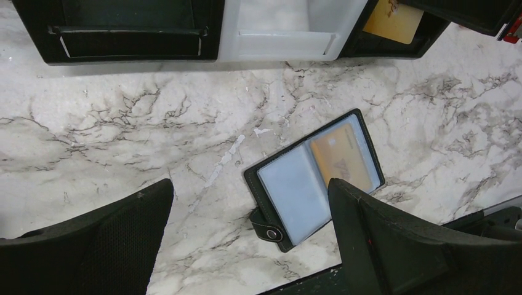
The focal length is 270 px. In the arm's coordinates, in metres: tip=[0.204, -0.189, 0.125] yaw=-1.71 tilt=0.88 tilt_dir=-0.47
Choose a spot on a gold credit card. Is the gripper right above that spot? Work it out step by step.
Gold credit card: pixel (336, 150)
Spot straight below the gripper: (209, 163)
Offset right in the picture ≈ 0.139 m
Offset up in the picture ≈ 0.010 m
Picture right, in the arm's axes = (cos(yaw), sin(yaw)) = (cos(-1.71), sin(-1.71)) = (-0.139, -0.990)
Picture up, in the arm's axes = (-sin(yaw), cos(yaw)) = (0.990, -0.139)
Move = offset right · picture right + offset up · picture up = 0.139 · (-0.139, -0.990) + 0.010 · (0.990, -0.139) = (-0.009, -0.139) m
New position = tip + move = (0.204, -0.189) + (-0.009, -0.139) = (0.195, -0.328) m
Length of the move = √((-0.009)² + (-0.139)²) = 0.139 m
Lined up (within 0.02 m)? 0.139 ≥ 0.02, so no
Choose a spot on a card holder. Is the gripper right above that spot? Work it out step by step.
Card holder: pixel (300, 163)
Spot straight below the gripper: (209, 163)
Offset right in the picture ≈ 0.095 m
Offset up in the picture ≈ -0.002 m
Picture right, in the arm's axes = (cos(yaw), sin(yaw)) = (cos(-1.71), sin(-1.71)) = (-0.139, -0.990)
Picture up, in the arm's axes = (-sin(yaw), cos(yaw)) = (0.990, -0.139)
Move = offset right · picture right + offset up · picture up = 0.095 · (-0.139, -0.990) + (-0.002) · (0.990, -0.139) = (-0.015, -0.094) m
New position = tip + move = (0.204, -0.189) + (-0.015, -0.094) = (0.189, -0.283) m
Length of the move = √((-0.015)² + (-0.094)²) = 0.095 m
Lined up (within 0.02 m)? 0.095 ≥ 0.02, so no
